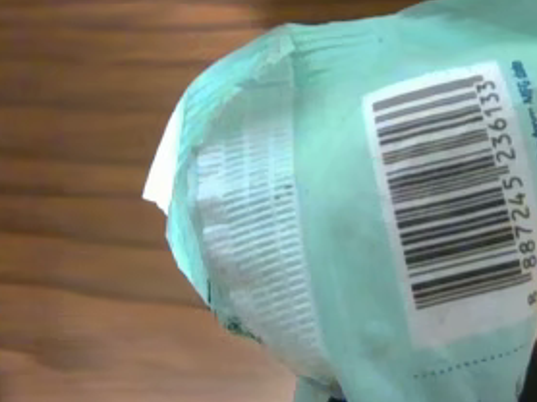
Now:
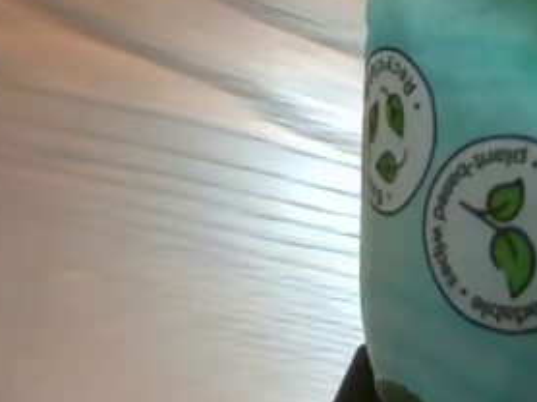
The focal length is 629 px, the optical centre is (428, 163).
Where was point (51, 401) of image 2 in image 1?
out of view
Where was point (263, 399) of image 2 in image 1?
out of view
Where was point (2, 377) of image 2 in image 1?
out of view
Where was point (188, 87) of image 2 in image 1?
out of view
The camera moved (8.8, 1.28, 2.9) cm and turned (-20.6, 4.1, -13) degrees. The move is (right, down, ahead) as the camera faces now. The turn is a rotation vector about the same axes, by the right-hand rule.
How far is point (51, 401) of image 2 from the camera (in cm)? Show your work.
Match in image 1: out of view, so can't triangulate
Estimated depth ≈ 18.0 cm
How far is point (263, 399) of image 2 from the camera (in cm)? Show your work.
Match in image 1: out of view, so can't triangulate
Estimated depth ≈ 16.6 cm
